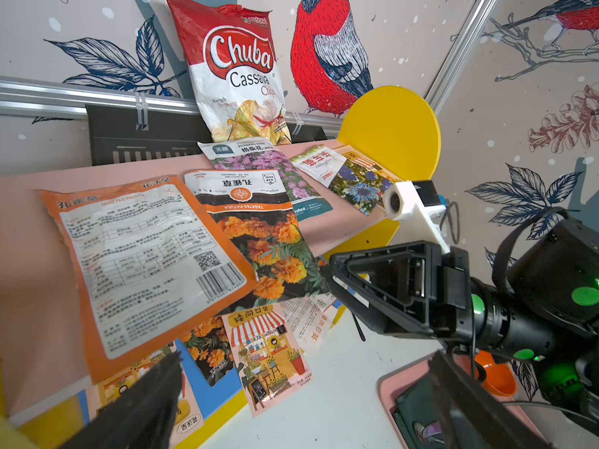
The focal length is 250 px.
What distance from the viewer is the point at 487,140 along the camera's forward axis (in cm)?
64.1

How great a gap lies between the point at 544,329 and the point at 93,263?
0.350m

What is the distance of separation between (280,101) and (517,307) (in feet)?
1.356

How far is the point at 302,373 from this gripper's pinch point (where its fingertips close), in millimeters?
387

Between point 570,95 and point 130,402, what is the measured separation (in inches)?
31.83

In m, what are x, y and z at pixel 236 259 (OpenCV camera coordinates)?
(-0.054, 0.028, 0.219)

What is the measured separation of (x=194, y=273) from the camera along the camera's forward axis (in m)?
0.201

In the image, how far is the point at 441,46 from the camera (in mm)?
641

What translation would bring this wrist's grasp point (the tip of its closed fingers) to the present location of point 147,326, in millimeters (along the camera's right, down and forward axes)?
(-101, 13, 72)

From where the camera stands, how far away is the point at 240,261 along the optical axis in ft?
0.717

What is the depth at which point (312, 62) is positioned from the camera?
522mm

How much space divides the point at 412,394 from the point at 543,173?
1.858 ft

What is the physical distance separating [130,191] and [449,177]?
0.781 m

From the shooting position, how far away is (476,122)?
2.147 feet

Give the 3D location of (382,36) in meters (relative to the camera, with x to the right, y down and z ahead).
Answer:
(0.186, -0.396, 0.553)

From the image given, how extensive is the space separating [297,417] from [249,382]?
18.7cm

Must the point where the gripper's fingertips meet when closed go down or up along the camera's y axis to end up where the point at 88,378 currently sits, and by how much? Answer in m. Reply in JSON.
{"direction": "down", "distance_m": 0.032}

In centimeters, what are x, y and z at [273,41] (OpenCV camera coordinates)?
(-4.7, -31.8, 46.2)

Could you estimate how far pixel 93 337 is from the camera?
15.6 cm

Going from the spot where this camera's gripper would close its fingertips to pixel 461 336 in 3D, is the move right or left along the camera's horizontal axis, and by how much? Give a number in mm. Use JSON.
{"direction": "right", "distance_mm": 109}

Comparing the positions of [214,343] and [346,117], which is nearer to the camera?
[214,343]

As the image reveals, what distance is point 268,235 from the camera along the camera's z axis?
25.1cm

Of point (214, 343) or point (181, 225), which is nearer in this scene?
point (181, 225)

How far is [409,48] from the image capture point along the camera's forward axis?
604 millimetres

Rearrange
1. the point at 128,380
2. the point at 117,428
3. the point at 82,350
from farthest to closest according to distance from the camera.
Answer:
1. the point at 128,380
2. the point at 82,350
3. the point at 117,428

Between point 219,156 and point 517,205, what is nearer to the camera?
point 219,156

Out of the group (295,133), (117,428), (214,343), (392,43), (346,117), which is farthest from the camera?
(392,43)
